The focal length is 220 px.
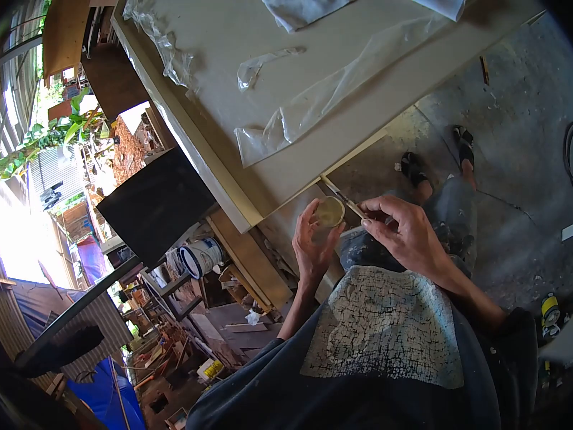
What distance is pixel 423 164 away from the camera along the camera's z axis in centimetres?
98.9

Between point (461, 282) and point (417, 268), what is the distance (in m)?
0.071

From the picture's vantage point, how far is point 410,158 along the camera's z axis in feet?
3.301

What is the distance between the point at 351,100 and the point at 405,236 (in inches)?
7.39

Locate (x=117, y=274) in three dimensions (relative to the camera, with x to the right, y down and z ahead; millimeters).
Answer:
(-825, 289, 811)

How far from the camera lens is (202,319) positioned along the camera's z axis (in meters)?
2.476

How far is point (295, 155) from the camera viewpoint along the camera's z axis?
157 mm

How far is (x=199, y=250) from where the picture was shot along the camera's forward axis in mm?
1140

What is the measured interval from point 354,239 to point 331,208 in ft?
0.579

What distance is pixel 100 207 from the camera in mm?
814

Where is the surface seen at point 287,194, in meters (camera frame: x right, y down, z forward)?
(0.001, -0.016, 0.175)

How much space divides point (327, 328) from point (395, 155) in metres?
1.114

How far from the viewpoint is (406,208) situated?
0.241 m

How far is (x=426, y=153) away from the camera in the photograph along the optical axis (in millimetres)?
972

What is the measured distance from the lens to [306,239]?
0.398 meters

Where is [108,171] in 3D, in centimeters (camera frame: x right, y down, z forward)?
(-237.5, -59.7, 218.3)
